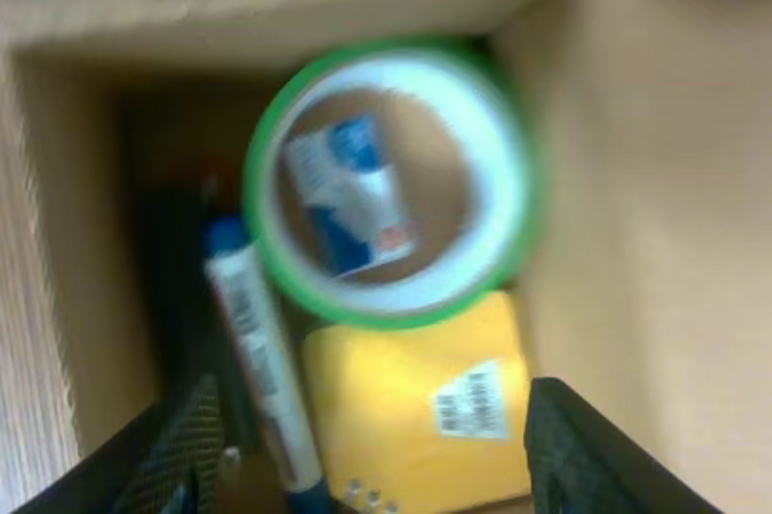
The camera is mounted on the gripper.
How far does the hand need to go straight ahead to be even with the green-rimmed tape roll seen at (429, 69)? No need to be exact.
About 5 inches, forward only.
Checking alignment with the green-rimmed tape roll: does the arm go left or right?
From what I can see, right.
